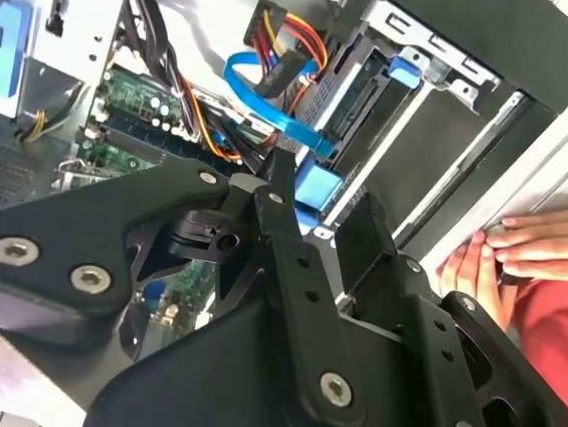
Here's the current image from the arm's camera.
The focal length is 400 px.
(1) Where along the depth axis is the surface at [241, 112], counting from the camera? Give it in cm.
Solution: 31.4 cm
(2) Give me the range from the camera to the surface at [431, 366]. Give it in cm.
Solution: 7.6 cm
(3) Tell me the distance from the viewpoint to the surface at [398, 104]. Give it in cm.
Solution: 22.5 cm
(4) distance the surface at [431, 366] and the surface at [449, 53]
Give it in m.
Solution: 0.169 m
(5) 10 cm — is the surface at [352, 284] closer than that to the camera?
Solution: No
